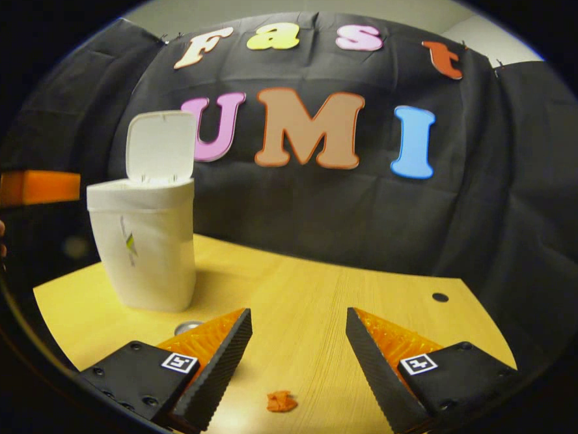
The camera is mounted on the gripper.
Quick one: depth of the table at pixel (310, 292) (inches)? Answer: 18.2 inches
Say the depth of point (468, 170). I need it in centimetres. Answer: 51.8 centimetres
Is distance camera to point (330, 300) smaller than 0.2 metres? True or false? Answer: False
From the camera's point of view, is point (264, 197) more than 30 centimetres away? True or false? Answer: True
